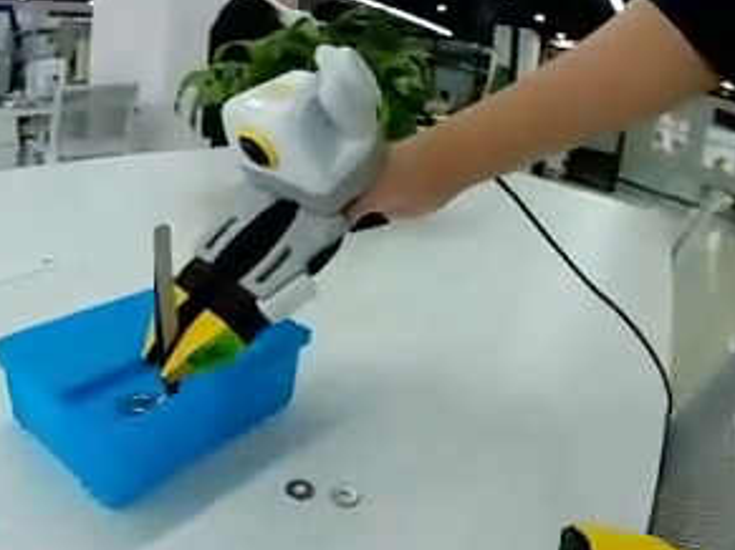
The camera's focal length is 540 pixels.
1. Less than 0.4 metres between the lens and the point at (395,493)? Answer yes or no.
Yes
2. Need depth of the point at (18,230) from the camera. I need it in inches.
22.8 inches or so.
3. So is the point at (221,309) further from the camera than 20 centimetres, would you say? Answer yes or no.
Yes
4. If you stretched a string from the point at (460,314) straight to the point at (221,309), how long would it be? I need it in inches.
Somewhere around 12.4 inches.
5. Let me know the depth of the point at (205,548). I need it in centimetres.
It's 21.7 centimetres away.
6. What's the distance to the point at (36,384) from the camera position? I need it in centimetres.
The camera is 22.5 centimetres from the point at (36,384).
